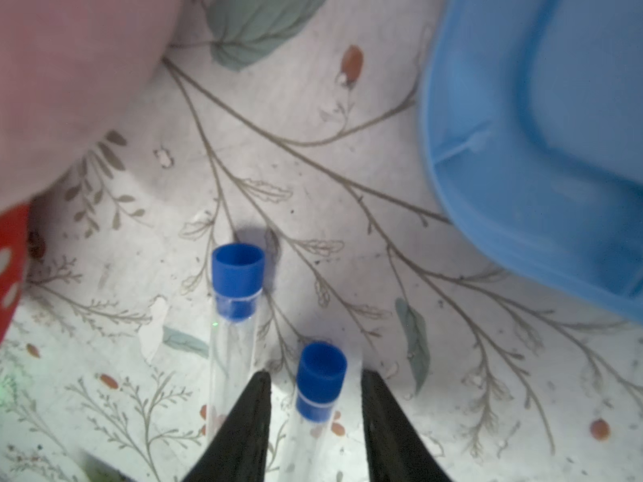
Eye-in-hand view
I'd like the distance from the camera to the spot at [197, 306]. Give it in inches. 3.8 inches
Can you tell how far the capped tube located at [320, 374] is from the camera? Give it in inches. 3.4 inches
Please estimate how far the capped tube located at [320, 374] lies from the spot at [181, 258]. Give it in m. 0.059 metres
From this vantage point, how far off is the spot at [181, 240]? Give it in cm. 9.0 centimetres
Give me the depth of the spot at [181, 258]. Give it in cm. 9.2 centimetres
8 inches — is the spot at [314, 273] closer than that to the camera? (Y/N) Y
